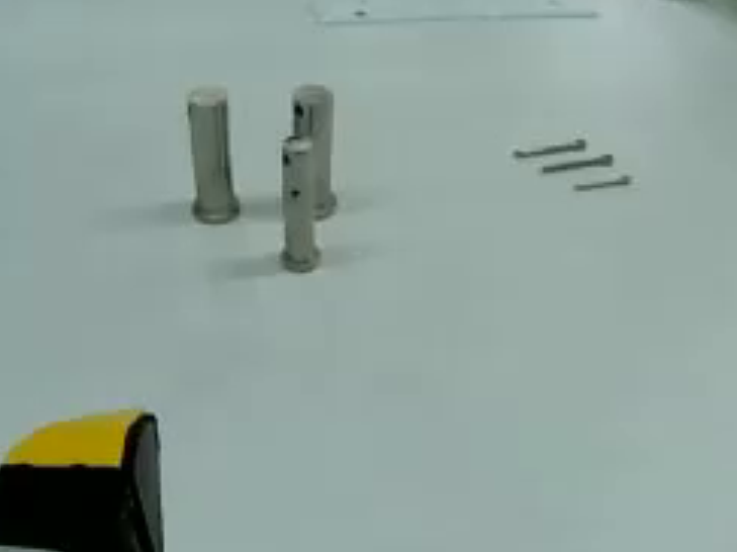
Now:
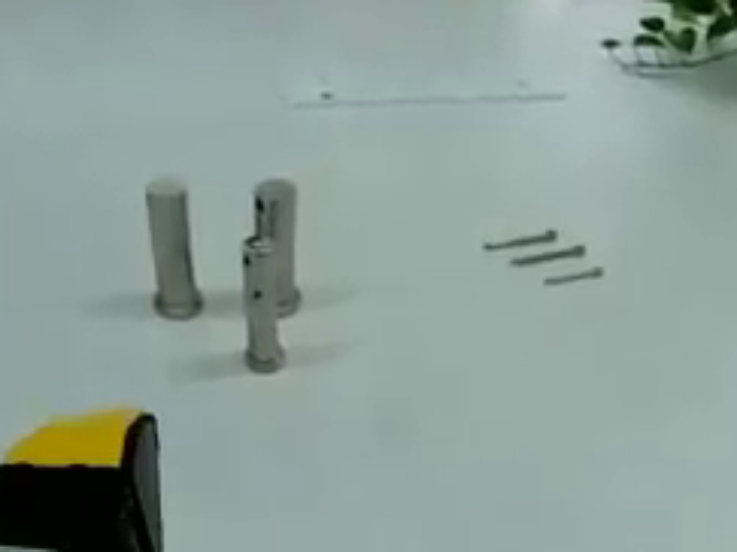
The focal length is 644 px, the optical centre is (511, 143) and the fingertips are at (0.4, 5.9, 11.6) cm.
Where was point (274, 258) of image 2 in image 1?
[312, 159]
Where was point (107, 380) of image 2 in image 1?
[141, 290]
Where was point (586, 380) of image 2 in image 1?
[610, 286]
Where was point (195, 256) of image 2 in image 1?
[234, 163]
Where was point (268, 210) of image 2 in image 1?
[307, 114]
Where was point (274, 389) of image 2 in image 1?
[309, 289]
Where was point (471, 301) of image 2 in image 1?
[502, 207]
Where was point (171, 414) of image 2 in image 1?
[205, 324]
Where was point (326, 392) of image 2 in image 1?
[358, 294]
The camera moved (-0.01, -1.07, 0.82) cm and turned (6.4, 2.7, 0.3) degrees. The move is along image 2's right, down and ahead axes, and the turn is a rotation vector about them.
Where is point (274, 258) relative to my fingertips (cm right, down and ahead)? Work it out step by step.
In image 1: (312, 159)
Lens distortion: too large to triangulate
Depth by eye ≈ 24.5 cm
Right of the camera ≈ -9.6 cm
Down from the camera ≈ 4.7 cm
Offset = (right, down, depth) - fingertips = (-9.6, 4.7, 24.5) - (0.4, 5.9, 11.6) = (-10.0, -1.2, 12.9) cm
Would the fingertips close on that exact spot? no
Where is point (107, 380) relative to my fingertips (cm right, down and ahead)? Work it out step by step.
In image 1: (141, 290)
Lens distortion: too large to triangulate
Depth by eye ≈ 21.8 cm
Right of the camera ≈ -17.0 cm
Down from the camera ≈ 10.0 cm
Offset = (right, down, depth) - fingertips = (-17.0, 10.0, 21.8) - (0.4, 5.9, 11.6) = (-17.4, 4.1, 10.2) cm
Would the fingertips close on that exact spot? no
